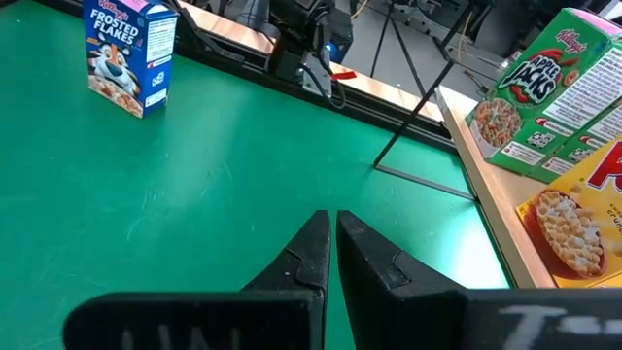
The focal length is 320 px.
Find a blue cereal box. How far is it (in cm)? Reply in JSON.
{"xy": [130, 24], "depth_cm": 29.2}
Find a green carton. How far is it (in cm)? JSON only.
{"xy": [558, 87], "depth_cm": 23.6}
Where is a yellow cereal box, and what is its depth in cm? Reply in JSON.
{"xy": [570, 217], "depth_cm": 20.5}
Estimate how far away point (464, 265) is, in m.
0.401
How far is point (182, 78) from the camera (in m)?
0.440
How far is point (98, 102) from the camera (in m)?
0.354
